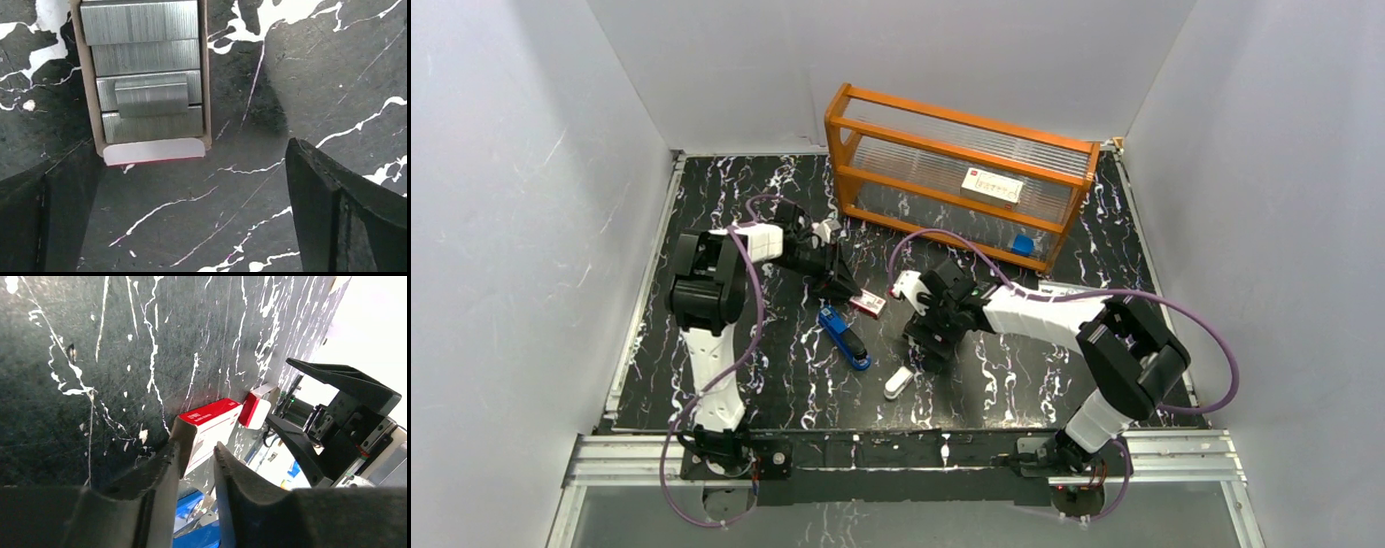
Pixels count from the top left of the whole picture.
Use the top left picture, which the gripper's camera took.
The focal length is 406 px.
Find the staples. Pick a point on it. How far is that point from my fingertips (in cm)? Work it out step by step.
Where the fingertips would meet: at (190, 147), depth ≈ 14.9 cm
Staples: at (142, 49), depth ≈ 13.0 cm
Forward = object depth - fingertip depth = 13.0 - 14.9 = -1.9 cm
Right of the fingertips ≈ -1.4 cm
Down from the fingertips ≈ -3.4 cm
Distance = √(forward² + right² + down²) = √((-1.9)² + (-1.4)² + (-3.4)²) = 4.1 cm
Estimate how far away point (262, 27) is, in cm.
13.9
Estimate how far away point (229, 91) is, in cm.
14.9
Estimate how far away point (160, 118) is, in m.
0.14
